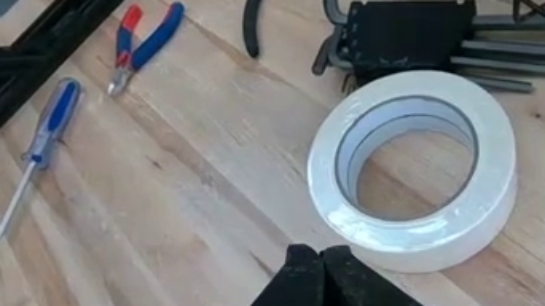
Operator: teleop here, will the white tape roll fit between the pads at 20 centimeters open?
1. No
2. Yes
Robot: 2.
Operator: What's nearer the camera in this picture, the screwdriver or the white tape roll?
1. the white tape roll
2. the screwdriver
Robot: 1.
